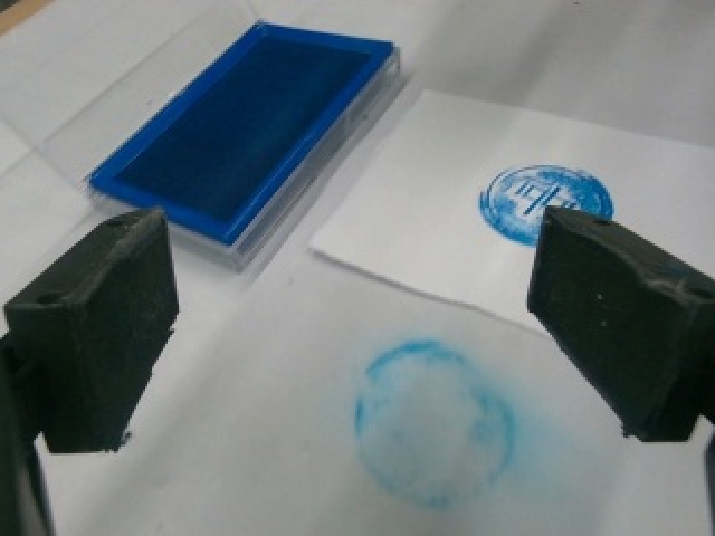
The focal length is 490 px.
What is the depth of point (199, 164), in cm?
20.8
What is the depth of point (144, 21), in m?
0.332
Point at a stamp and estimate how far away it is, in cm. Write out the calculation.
Position in the image: (530, 188)
Opposite edges: (486, 220), (597, 180)
Size in pixels = √((597 − 486)² + (220 − 180)²) = 118 px
Real size ≈ 4.6 cm
Depth = focal length × real size ÷ size in pixels = 490 × 4.6 ÷ 118 = 19.1 cm
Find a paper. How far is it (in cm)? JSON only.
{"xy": [709, 202], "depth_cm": 17.0}
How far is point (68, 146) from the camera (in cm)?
25.8
